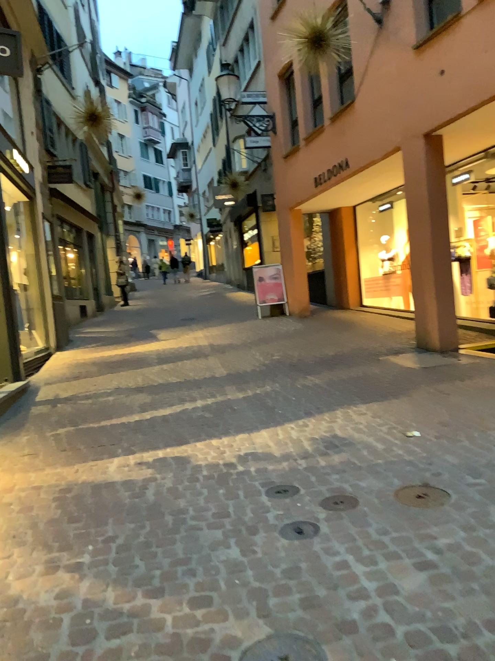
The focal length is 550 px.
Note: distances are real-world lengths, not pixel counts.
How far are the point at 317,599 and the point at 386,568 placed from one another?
1.12 feet

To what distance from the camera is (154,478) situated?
3.35 meters

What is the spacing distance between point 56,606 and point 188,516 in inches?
32.3

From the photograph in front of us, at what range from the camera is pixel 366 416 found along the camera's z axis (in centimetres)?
428

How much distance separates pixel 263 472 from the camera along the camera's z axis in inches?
131

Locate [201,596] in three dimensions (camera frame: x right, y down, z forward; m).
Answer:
(-0.17, 1.05, 2.10)

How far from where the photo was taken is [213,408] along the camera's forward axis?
4.84 m

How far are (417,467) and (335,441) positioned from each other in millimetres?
685

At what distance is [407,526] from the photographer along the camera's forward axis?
2520 mm

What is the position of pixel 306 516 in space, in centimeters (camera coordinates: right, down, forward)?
(30, 96, 271)

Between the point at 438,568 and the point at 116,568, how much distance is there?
1.34 metres

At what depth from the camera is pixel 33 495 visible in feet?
10.5

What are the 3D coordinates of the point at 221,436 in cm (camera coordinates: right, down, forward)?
(-18, 84, 408)

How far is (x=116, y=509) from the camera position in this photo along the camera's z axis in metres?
2.94

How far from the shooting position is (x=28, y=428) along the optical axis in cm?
468

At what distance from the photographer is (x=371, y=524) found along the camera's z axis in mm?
2572
